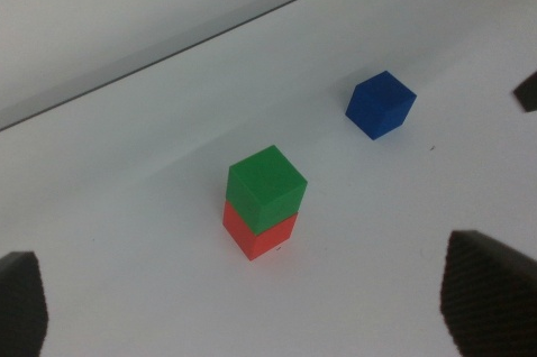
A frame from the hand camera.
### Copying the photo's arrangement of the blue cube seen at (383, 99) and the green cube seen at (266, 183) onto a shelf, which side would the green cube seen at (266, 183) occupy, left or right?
Left.

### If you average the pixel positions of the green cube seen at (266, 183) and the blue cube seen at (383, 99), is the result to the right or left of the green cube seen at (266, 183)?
Right.

